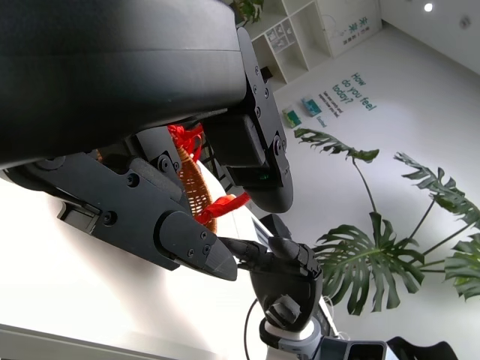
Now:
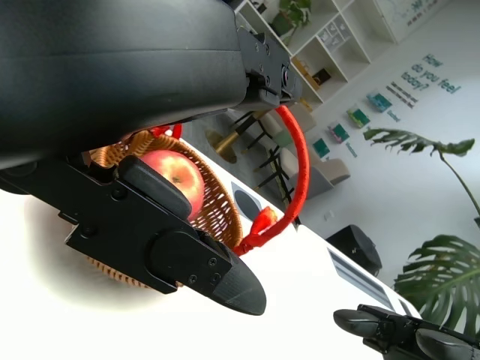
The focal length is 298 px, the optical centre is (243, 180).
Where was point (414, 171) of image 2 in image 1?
[331, 172]
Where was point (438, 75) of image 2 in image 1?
[361, 93]
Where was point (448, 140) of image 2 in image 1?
[360, 148]
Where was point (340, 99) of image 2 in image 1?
[278, 98]
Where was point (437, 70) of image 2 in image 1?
[361, 88]
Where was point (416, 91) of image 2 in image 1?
[342, 103]
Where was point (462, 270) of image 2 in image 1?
[354, 252]
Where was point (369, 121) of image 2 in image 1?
[300, 123]
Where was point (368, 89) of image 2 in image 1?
[303, 94]
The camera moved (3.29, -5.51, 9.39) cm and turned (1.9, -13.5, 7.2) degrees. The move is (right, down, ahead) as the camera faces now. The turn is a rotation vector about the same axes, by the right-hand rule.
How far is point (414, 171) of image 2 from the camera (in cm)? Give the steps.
Match in image 1: (331, 172)
Lens distortion: small
Without the rotation = (331, 172) rotated by (-1.9, 13.5, -7.2) degrees = (413, 165)
Shift in y = 165 - 171 = -6 px, too small to triangulate
Estimated depth ≈ 261.9 cm
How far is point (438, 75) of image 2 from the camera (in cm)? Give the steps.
Match in image 1: (361, 93)
Lens distortion: small
Without the rotation = (361, 93) rotated by (-1.9, 13.5, -7.2) degrees = (437, 73)
Shift in y = 73 - 75 = -2 px, too small to triangulate
Estimated depth ≈ 288.8 cm
